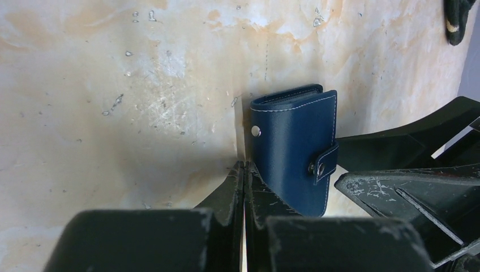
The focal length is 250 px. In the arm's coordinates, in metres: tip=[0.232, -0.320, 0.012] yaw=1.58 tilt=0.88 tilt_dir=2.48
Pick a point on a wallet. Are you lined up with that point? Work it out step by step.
Wallet: pixel (294, 113)
Going straight down, the gripper lands at: (238, 165)
Offset right in the picture ~ 0.023 m
Offset up in the picture ~ 0.033 m
Picture right, in the arm's axes = (cos(yaw), sin(yaw)) = (cos(1.58), sin(1.58)) = (-0.009, 1.000)
Picture up, in the arm's axes = (-sin(yaw), cos(yaw)) = (-1.000, -0.009)
Move = offset right * picture right + offset up * picture up = 0.023 * (-0.009, 1.000) + 0.033 * (-1.000, -0.009) = (-0.033, 0.023) m
Goal = tip + move = (0.232, -0.320) + (-0.033, 0.023) = (0.199, -0.297) m
Distance to move = sqrt((-0.033)**2 + 0.023**2) = 0.040 m
Lined up (within 0.02 m)? 0.040 >= 0.02, so no
